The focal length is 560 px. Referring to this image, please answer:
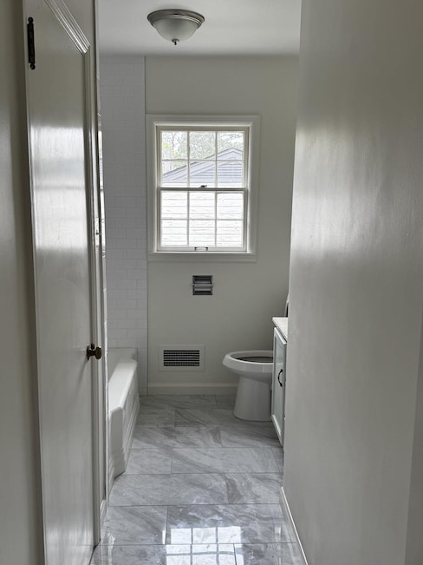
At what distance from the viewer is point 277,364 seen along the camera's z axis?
3.75 metres

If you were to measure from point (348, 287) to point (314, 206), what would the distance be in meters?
0.66

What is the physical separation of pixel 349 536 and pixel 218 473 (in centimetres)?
179

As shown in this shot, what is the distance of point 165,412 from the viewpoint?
443 cm

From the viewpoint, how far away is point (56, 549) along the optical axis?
1.87 meters

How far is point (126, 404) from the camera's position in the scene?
3645mm

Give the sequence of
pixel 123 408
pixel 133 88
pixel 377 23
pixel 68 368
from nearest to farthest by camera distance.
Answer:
pixel 377 23, pixel 68 368, pixel 123 408, pixel 133 88

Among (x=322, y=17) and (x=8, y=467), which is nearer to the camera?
(x=8, y=467)

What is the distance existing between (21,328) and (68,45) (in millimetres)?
1164

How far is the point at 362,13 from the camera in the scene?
5.44ft

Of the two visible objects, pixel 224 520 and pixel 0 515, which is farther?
pixel 224 520

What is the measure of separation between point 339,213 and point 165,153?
2943 mm

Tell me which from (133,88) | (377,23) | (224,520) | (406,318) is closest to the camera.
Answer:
(406,318)

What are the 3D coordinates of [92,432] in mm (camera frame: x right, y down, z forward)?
(-547, 688, 2563)

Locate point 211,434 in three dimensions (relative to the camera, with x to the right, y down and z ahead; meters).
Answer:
(0.00, 1.09, 4.03)

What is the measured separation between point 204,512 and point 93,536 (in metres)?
0.64

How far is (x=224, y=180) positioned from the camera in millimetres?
4671

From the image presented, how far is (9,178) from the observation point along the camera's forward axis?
54.5 inches

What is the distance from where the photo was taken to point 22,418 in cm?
149

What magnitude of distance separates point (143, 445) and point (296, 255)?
1.86 m

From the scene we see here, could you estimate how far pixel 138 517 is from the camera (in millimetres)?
2944

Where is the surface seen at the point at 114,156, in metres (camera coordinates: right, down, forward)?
(-0.78, -1.02, 4.53)

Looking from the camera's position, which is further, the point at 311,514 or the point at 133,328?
the point at 133,328
